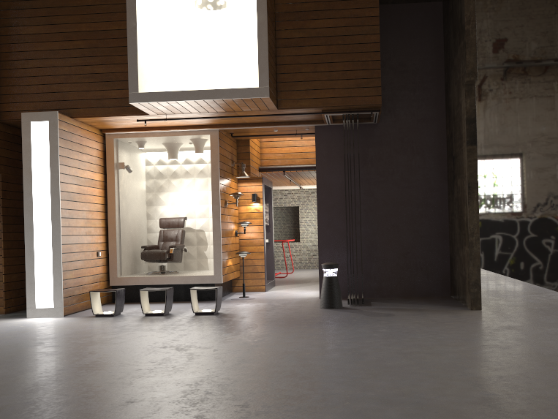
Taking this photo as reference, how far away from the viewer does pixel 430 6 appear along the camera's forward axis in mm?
11172

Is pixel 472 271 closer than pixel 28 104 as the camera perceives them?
Yes

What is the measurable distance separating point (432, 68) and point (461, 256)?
3.46 meters

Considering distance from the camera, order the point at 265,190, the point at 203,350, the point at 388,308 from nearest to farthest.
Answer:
the point at 203,350 → the point at 388,308 → the point at 265,190

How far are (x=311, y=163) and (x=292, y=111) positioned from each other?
4.20 meters

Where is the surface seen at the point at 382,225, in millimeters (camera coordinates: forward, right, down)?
(11149, 1801, 279)

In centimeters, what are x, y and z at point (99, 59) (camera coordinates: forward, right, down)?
(1039, -280, -234)

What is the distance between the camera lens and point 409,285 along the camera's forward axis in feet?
36.3

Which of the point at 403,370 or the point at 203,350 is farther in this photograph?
the point at 203,350

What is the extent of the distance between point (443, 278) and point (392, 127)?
2.75 m

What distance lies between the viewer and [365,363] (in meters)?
5.60

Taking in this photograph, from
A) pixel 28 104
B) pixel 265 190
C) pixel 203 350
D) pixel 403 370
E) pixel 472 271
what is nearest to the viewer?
pixel 403 370

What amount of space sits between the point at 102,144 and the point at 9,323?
3.65m

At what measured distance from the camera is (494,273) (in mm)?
15958

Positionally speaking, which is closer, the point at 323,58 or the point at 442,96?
the point at 323,58

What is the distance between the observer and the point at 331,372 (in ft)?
17.4

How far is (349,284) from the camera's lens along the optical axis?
1065 cm

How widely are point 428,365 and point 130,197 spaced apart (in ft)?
26.9

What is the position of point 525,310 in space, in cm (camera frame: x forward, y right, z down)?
(879, 342, 140)

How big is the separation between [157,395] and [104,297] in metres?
6.98

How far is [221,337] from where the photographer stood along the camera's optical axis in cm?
735

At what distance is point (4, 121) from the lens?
1060 centimetres

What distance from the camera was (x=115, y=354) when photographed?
6520 mm
